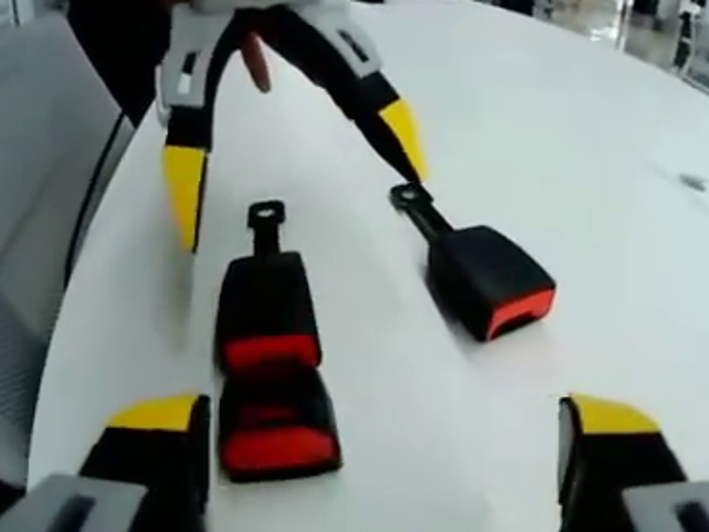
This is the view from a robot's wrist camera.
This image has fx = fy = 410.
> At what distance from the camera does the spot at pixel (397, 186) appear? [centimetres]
32.1 centimetres, roughly.
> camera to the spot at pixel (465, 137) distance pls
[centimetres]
Roughly 39.8 centimetres.
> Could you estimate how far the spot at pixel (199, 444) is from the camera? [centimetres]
Roughly 8.5 centimetres.
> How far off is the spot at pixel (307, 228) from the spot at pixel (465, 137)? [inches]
I get 8.4 inches.
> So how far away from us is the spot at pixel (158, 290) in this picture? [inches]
The spot at pixel (158, 290) sits about 9.6 inches away.
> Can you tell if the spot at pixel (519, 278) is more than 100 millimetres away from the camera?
Yep
